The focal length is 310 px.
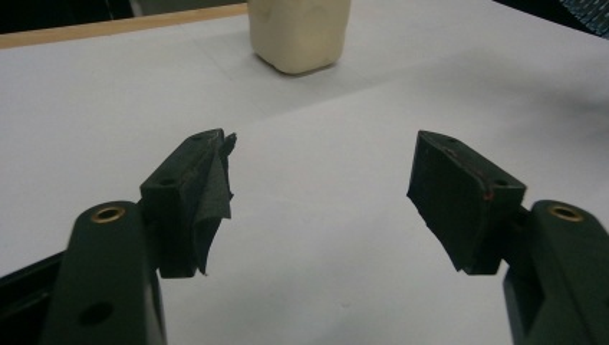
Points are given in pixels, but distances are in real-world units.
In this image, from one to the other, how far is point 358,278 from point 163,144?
0.551ft

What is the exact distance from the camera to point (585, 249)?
0.061 metres

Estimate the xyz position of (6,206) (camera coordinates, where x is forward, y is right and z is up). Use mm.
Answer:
(183, -177, -20)

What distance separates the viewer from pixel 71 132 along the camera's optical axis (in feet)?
0.763

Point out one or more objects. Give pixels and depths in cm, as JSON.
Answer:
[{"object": "cup", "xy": [299, 33], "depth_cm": 27.9}]

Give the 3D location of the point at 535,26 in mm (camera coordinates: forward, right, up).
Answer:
(482, 359, 228)

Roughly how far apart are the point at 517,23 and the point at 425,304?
51.7cm

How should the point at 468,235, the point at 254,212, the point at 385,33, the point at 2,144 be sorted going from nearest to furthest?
the point at 468,235
the point at 254,212
the point at 2,144
the point at 385,33

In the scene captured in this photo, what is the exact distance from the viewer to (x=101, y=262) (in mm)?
58

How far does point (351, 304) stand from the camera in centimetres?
15.9

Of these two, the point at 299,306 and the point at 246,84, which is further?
the point at 246,84

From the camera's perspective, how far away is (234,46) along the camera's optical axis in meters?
0.356

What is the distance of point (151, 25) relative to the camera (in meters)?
0.427

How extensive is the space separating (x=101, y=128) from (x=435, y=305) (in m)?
0.259

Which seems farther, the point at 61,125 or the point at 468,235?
the point at 61,125

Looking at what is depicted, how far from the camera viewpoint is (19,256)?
0.531ft

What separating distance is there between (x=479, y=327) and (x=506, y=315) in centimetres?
1.8

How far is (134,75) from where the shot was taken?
297 millimetres
